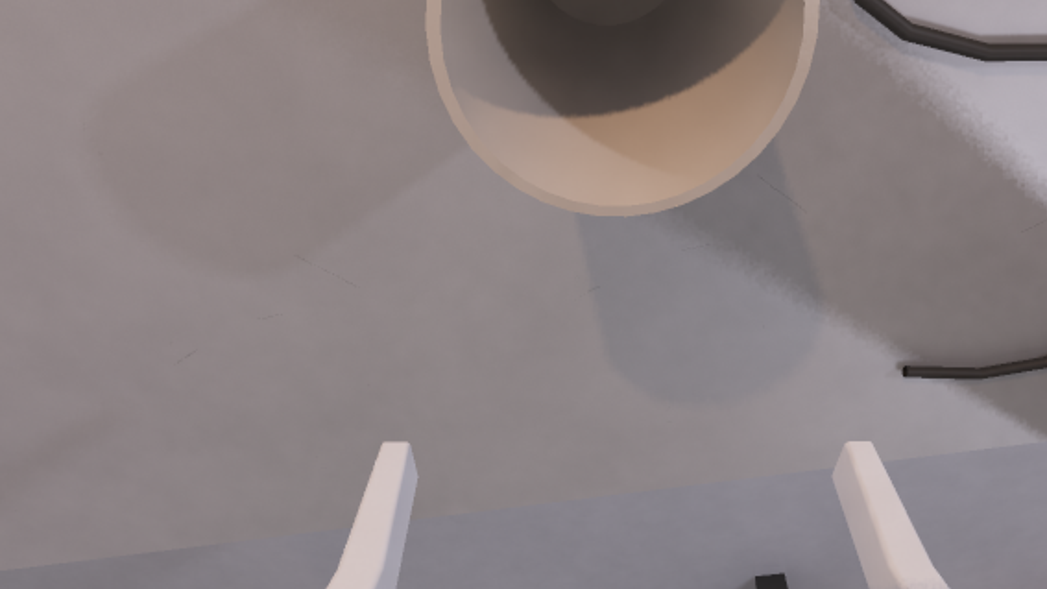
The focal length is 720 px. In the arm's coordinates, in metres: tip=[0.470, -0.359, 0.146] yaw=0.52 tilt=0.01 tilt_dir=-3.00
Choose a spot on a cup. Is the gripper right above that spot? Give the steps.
Cup: at (621, 50)
Going straight down, the gripper lands at: (603, 72)
Offset right in the picture ≈ 0.004 m
Offset up in the picture ≈ 0.016 m
Picture right, in the arm's axes = (cos(yaw), sin(yaw)) = (cos(0.52), sin(0.52)) = (0.868, 0.497)
Picture up, in the arm's axes = (-sin(yaw), cos(yaw)) = (-0.497, 0.868)
Move = offset right × picture right + offset up × picture up = 0.004 × (0.868, 0.497) + 0.016 × (-0.497, 0.868) = (-0.004, 0.016) m
New position = tip + move = (0.470, -0.359) + (-0.004, 0.016) = (0.466, -0.343) m
Length of the move = √((-0.004)² + 0.016²) = 0.016 m
Lined up (within 0.02 m)? 0.016 < 0.02, so yes
